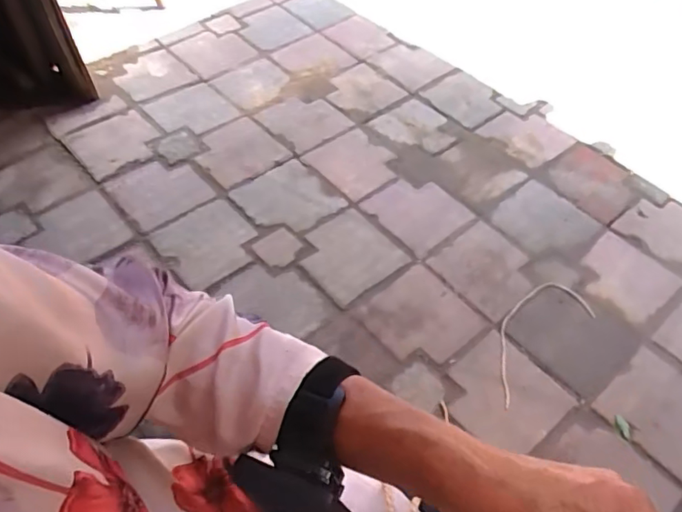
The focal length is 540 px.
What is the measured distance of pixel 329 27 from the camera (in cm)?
167.9

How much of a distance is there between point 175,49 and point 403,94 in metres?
0.679

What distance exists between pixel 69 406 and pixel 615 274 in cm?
114.5

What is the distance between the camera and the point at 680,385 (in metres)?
0.993

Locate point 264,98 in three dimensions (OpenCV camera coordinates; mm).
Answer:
(-209, -430, 1468)

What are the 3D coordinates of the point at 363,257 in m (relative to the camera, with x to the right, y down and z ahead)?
(0.047, 0.004, 1.123)

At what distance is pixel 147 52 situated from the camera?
1.566m

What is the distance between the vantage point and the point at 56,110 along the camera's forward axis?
1.419 m

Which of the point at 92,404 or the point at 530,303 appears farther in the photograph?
the point at 530,303

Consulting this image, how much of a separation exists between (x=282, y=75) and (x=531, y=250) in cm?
81.6

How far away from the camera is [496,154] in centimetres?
135.7

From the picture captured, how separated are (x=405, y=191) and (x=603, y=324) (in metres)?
0.507

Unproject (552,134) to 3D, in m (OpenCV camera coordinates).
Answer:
(0.571, -0.328, 1.451)

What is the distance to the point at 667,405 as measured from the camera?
0.962 m

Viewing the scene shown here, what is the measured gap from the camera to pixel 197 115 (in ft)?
4.586

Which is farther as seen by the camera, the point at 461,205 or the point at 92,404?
the point at 461,205

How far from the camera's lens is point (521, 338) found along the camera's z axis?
1022mm

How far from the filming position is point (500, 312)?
106.9 centimetres

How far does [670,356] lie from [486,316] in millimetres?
354

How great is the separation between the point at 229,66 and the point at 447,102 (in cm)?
62.0

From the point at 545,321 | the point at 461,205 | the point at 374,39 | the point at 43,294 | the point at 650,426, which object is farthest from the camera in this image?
the point at 374,39

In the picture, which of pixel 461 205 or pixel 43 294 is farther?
pixel 461 205

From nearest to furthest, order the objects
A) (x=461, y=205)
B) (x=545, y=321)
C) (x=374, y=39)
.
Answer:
1. (x=545, y=321)
2. (x=461, y=205)
3. (x=374, y=39)
